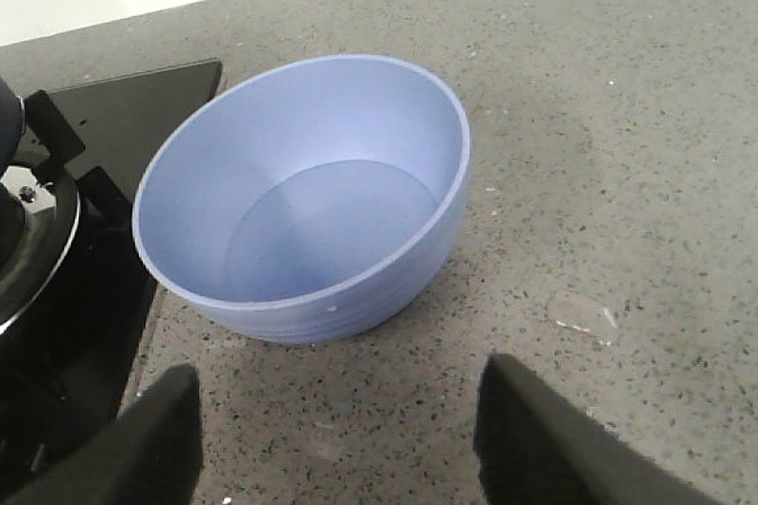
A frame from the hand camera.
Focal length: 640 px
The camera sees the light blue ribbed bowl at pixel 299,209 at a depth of 0.341 metres.
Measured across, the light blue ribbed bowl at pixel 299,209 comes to 0.143 metres.
